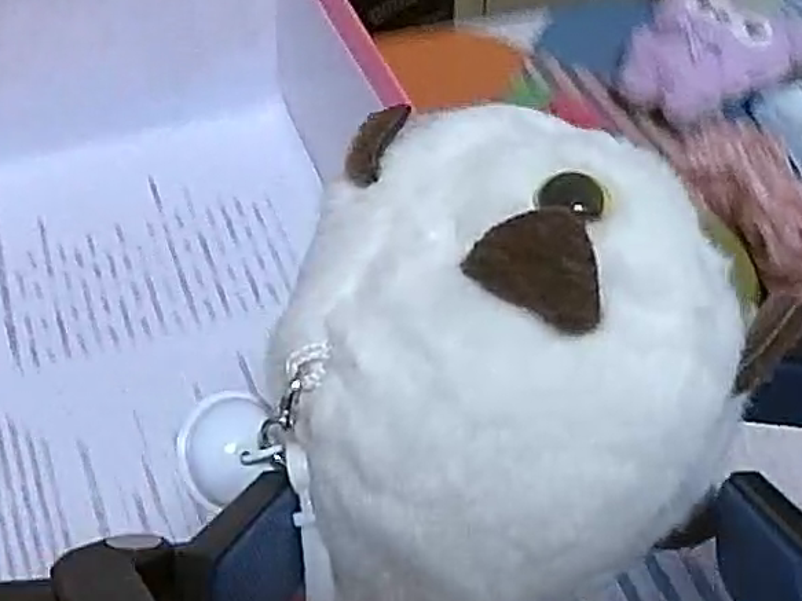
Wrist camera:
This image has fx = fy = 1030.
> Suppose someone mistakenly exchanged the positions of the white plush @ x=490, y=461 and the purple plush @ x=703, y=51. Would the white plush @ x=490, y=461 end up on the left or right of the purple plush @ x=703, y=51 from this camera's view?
right
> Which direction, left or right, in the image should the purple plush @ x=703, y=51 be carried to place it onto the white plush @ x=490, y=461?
left
